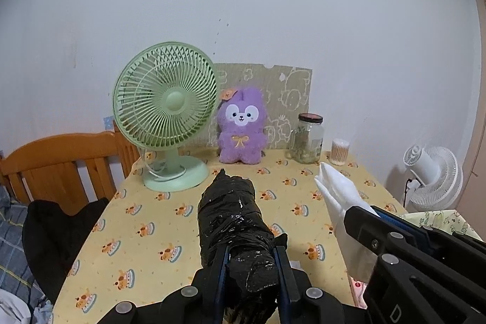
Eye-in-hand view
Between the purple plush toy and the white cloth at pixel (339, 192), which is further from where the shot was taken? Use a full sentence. As for the white cloth at pixel (339, 192) and the purple plush toy, the farther away is the purple plush toy.
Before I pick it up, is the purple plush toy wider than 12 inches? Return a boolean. False
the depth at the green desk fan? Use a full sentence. From where the picture was taken, the green desk fan is about 13.0 inches away.
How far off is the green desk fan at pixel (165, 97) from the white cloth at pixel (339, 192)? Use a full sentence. The distance from the white cloth at pixel (339, 192) to the green desk fan at pixel (165, 97) is 12.8 inches.
